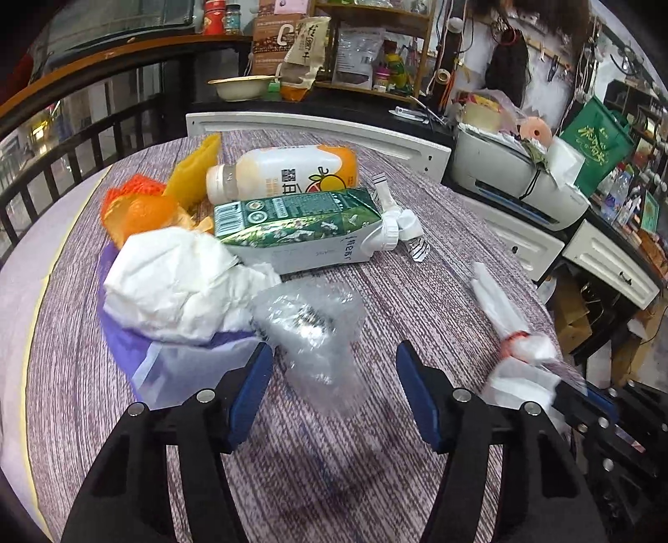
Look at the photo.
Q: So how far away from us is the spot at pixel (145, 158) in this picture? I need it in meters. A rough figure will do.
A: 0.34
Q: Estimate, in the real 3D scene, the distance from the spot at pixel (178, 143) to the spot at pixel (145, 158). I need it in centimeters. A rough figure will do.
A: 8
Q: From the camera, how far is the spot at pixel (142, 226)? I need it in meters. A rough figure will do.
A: 0.13
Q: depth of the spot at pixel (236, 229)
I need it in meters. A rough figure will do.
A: 0.15
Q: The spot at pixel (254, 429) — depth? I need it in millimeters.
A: 117
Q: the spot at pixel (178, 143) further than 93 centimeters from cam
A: no
